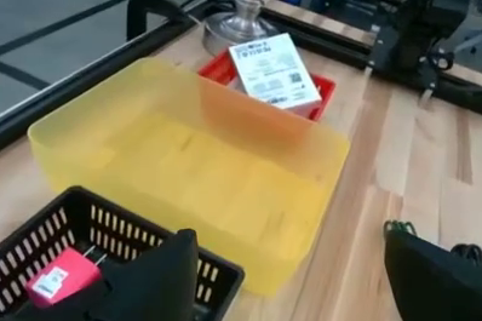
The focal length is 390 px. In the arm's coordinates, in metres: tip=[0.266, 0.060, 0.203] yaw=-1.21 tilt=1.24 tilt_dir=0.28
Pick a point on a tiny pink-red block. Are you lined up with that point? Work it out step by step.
Tiny pink-red block: at (62, 280)
Where the gripper would land if lowered straight down: below the image
Offset right in the image: about -0.113 m
Offset up in the image: about 0.093 m
Image right, in the arm's axes = (cos(yaw), sin(yaw)) = (cos(-1.21), sin(-1.21)) = (0.353, -0.936)
Image up, in the arm's axes = (-sin(yaw), cos(yaw)) = (0.936, 0.353)
Move = offset right * image right + offset up * image up = -0.113 * (0.353, -0.936) + 0.093 * (0.936, 0.353) = (0.047, 0.139) m
New position = tip + move = (0.266, 0.060) + (0.047, 0.139) = (0.313, 0.199) m
Length of the move = sqrt(0.047^2 + 0.139^2) = 0.147 m
Lined up (within 0.02 m)? 0.147 >= 0.02, so no
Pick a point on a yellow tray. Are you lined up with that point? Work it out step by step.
Yellow tray: at (196, 177)
Where the gripper would land if lowered straight down: below the image
Offset right in the image: about -0.038 m
Offset up in the image: about 0.255 m
Image right, in the arm's axes = (cos(yaw), sin(yaw)) = (cos(-1.21), sin(-1.21)) = (0.353, -0.936)
Image up, in the arm's axes = (-sin(yaw), cos(yaw)) = (0.936, 0.353)
Move = offset right * image right + offset up * image up = -0.038 * (0.353, -0.936) + 0.255 * (0.936, 0.353) = (0.225, 0.126) m
New position = tip + move = (0.266, 0.060) + (0.225, 0.126) = (0.491, 0.186) m
Length of the move = sqrt(0.225^2 + 0.126^2) = 0.258 m
Lined up (within 0.02 m)? 0.258 >= 0.02, so no
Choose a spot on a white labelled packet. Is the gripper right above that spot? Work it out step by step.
White labelled packet: at (269, 70)
Where the gripper would land if lowered straight down: below the image
Offset right in the image: about 0.028 m
Offset up in the image: about 0.400 m
Image right, in the arm's axes = (cos(yaw), sin(yaw)) = (cos(-1.21), sin(-1.21)) = (0.353, -0.936)
Image up, in the arm's axes = (-sin(yaw), cos(yaw)) = (0.936, 0.353)
Move = offset right * image right + offset up * image up = 0.028 * (0.353, -0.936) + 0.400 * (0.936, 0.353) = (0.384, 0.115) m
New position = tip + move = (0.266, 0.060) + (0.384, 0.115) = (0.650, 0.175) m
Length of the move = sqrt(0.384^2 + 0.115^2) = 0.401 m
Lined up (within 0.02 m)? 0.401 >= 0.02, so no
